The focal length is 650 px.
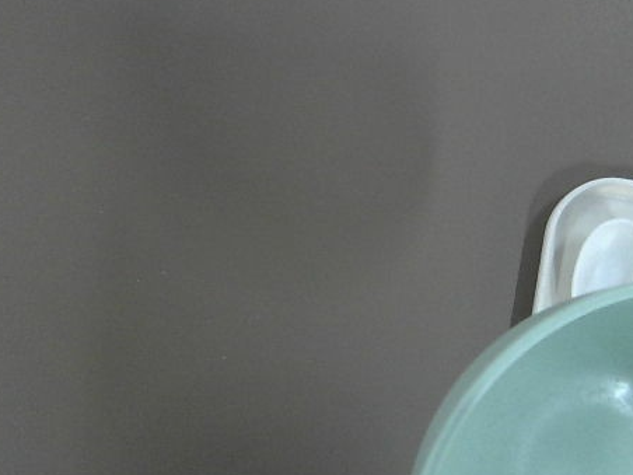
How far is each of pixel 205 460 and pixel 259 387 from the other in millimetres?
48

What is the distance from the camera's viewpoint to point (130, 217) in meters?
0.344

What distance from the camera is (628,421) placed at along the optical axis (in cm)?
19.1

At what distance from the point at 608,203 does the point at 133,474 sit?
0.952 ft

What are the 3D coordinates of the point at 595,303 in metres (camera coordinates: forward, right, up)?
(0.174, 0.076, -0.018)

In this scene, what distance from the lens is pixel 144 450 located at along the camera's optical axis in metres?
0.354

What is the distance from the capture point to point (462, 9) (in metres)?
0.334

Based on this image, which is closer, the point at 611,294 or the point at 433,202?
the point at 611,294

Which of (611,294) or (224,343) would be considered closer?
(611,294)

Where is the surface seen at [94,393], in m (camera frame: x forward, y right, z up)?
(0.351, -0.116, -0.081)

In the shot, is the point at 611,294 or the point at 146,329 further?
the point at 146,329

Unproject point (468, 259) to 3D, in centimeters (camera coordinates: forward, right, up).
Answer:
(34.4, 8.1, -1.2)

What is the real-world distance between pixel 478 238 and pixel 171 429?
19.1 cm

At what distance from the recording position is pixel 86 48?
13.28 inches

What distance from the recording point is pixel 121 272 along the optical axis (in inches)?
13.63

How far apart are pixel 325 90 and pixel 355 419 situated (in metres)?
0.176

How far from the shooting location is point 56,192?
13.52 inches

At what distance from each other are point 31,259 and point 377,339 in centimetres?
18.4

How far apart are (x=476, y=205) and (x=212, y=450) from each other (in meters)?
0.192

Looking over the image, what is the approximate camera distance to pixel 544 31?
0.334 meters

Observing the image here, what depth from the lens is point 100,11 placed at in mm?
336
